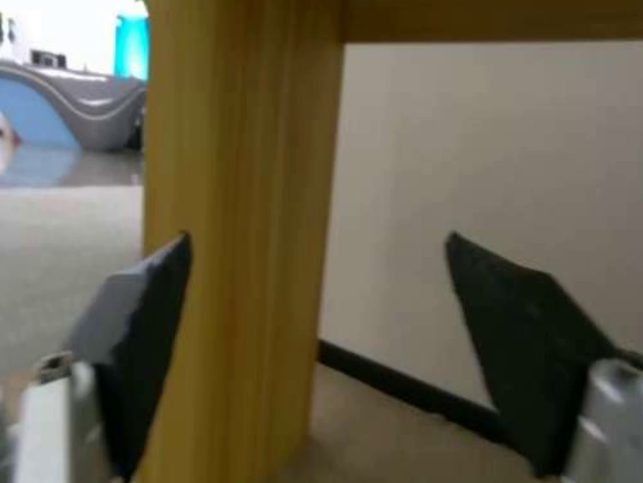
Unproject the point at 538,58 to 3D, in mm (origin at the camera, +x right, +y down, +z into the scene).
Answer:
(414, -263, 846)

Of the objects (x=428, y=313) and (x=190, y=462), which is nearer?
(x=190, y=462)

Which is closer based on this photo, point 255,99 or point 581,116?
point 255,99

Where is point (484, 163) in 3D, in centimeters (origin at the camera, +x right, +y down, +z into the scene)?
(34.3, -12.4, 91.9)

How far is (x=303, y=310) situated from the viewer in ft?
2.565

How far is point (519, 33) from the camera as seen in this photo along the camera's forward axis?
0.545 metres

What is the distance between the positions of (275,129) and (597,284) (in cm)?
66.7

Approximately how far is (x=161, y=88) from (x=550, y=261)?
782mm

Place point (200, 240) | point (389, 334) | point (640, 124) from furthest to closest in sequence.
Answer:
point (389, 334)
point (640, 124)
point (200, 240)

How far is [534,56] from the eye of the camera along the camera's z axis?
845mm

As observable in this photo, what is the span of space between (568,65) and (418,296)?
459 mm

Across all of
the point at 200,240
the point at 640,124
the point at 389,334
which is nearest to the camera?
the point at 200,240

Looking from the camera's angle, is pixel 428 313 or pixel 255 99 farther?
pixel 428 313

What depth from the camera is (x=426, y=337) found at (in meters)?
1.020

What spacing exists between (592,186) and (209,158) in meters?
0.722

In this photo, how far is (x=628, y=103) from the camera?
78.8 centimetres

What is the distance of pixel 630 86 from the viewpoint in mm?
785

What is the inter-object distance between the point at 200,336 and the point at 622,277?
77.9 cm

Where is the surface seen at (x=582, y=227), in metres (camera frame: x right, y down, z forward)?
(0.502, -0.019, 0.845)

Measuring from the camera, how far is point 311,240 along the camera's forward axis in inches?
30.53

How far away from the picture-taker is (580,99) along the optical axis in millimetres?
822

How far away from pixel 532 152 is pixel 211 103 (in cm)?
66.5

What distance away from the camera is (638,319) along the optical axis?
81.6cm
